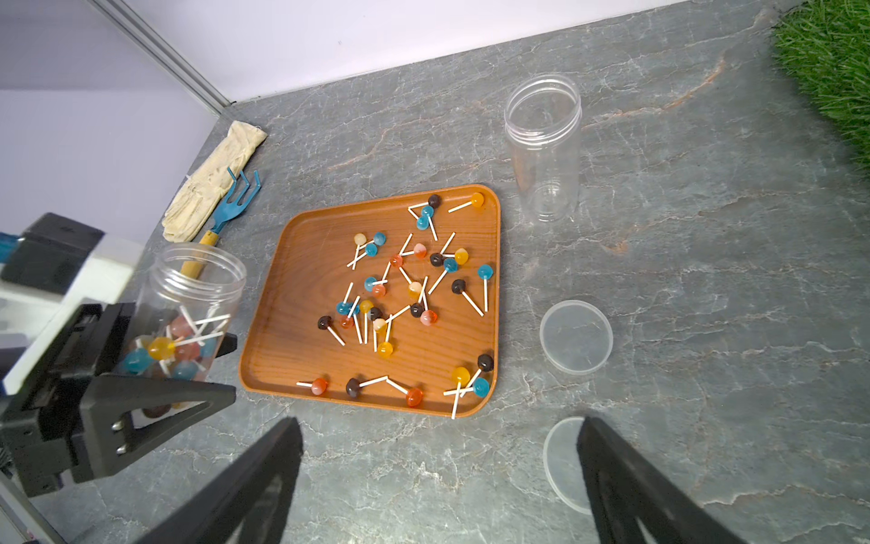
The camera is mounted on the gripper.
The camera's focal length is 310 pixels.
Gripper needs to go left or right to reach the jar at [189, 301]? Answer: left
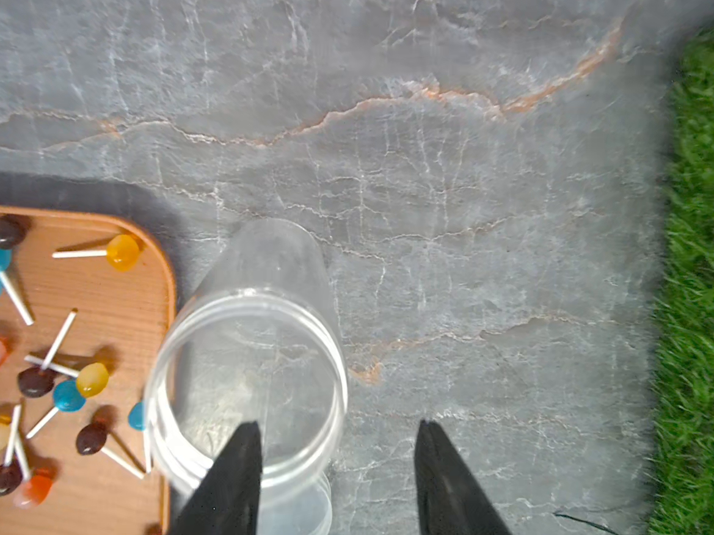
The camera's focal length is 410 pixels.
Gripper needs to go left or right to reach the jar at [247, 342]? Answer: left
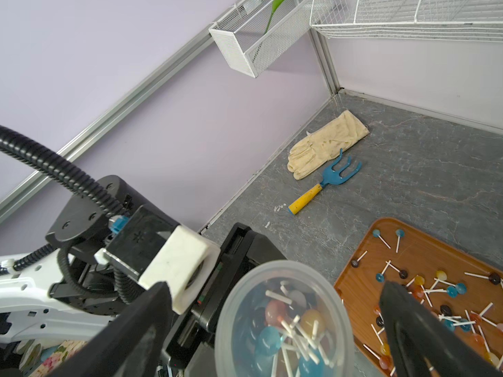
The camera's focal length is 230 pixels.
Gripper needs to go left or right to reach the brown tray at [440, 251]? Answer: right
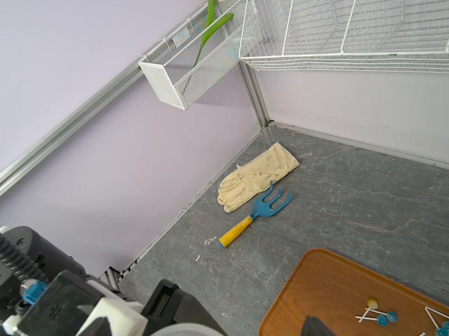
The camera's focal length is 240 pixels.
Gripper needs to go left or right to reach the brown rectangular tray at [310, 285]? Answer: right
